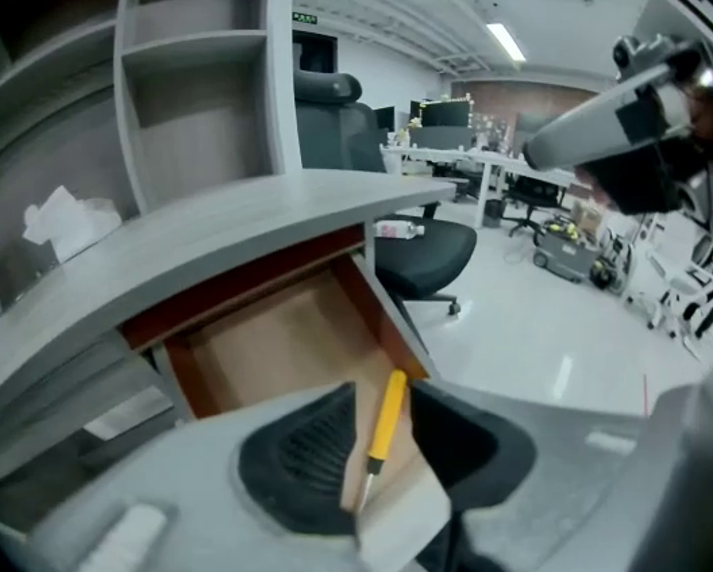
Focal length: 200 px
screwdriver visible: true
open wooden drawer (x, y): (268, 344)
